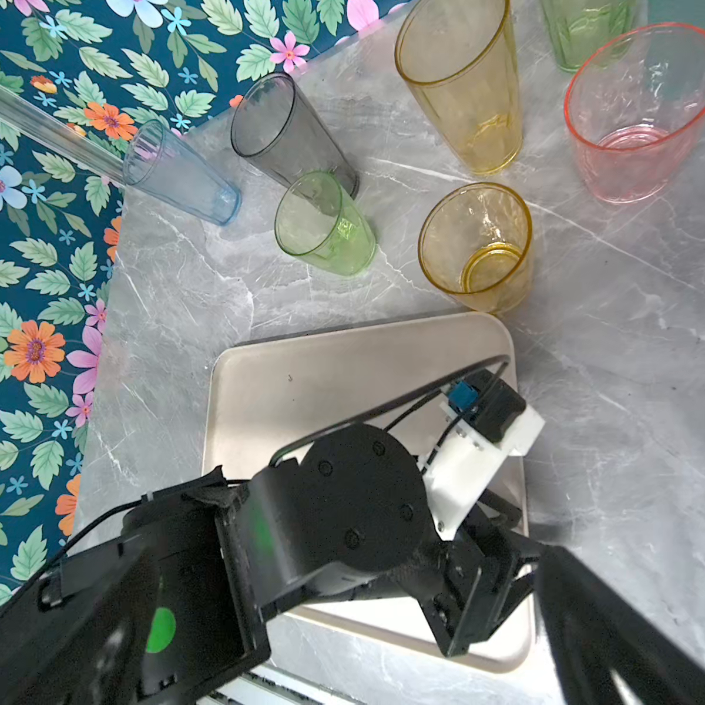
From the camera's view, which way would the tall translucent amber tumbler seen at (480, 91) have to be slid to move it away from the gripper, left or right?
right
Suppose the tall translucent amber tumbler gets nudged to the right in the picture; would it end up more centred?
no
